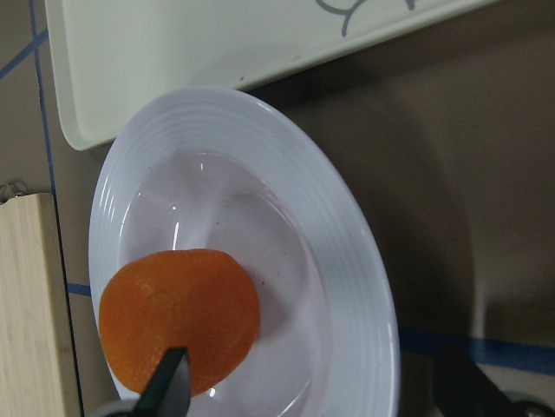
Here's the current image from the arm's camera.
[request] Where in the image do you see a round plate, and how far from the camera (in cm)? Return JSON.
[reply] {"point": [347, 261], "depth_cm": 14.9}
